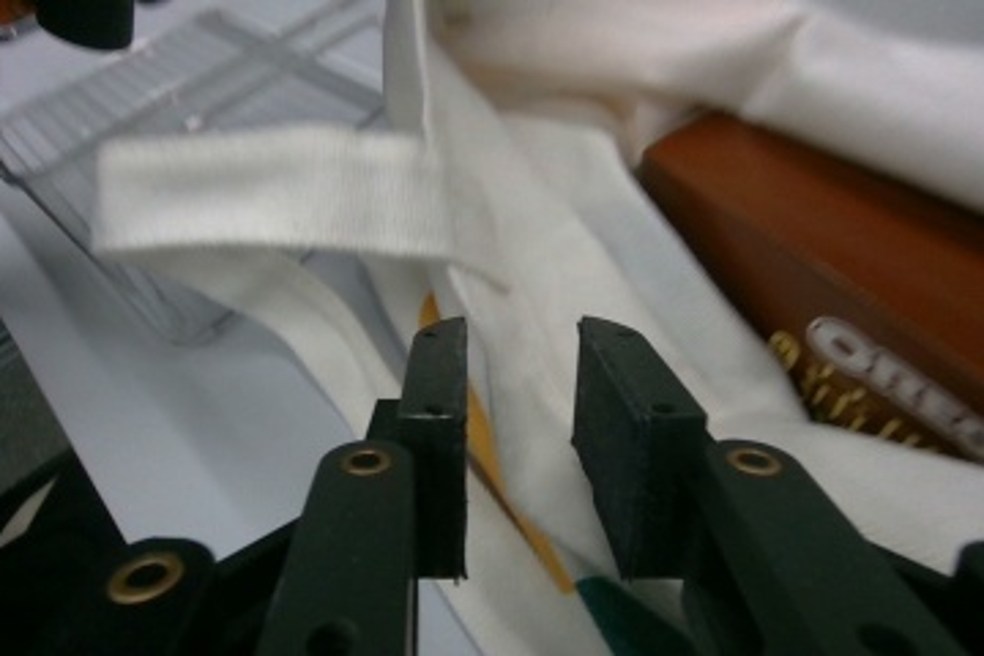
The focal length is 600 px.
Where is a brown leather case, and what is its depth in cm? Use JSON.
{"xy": [889, 288], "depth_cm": 11.6}
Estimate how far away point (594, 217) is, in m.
0.170
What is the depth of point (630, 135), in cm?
17.1
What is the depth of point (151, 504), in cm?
17.2
